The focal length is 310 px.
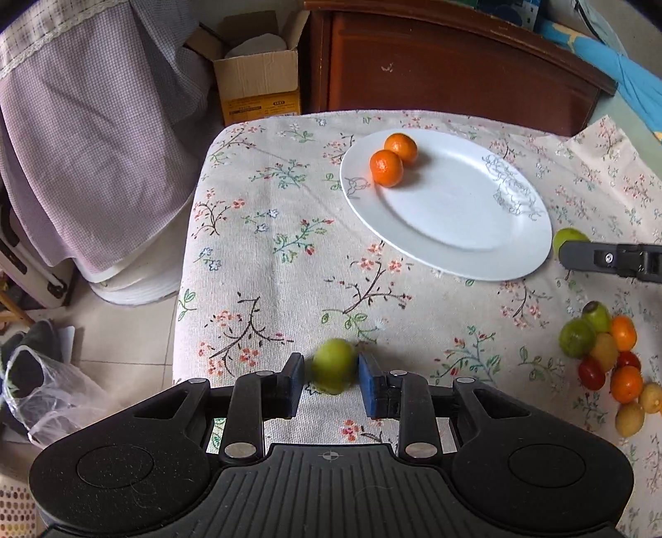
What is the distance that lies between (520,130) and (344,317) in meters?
0.415

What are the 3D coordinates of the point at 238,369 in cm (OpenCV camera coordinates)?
(-5.3, 4.7, 16.4)

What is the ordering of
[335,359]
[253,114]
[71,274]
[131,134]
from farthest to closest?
[71,274], [253,114], [131,134], [335,359]

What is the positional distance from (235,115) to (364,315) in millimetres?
424

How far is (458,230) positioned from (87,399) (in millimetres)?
506

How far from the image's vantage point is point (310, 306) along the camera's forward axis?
0.195 meters

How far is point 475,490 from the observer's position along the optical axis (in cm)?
4.4

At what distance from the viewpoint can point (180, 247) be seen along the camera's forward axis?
0.521 m

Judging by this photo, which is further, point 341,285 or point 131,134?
point 131,134

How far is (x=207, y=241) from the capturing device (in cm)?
21.6

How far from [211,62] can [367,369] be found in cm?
48.9

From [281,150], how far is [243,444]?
291 millimetres

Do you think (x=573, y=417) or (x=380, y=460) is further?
(x=573, y=417)

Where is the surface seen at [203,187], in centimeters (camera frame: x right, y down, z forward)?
(-11.9, -9.2, 25.9)

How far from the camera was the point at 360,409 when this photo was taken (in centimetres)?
16.0

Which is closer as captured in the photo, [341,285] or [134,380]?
[341,285]

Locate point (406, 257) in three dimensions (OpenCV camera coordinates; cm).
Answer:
(5.4, -2.1, 22.4)

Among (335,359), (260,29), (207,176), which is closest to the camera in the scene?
(335,359)

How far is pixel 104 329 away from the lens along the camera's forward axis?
1.697ft

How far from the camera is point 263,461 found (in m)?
0.057

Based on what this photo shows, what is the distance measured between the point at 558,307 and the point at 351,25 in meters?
0.339

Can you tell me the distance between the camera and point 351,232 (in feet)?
0.766

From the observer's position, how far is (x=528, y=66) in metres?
0.270
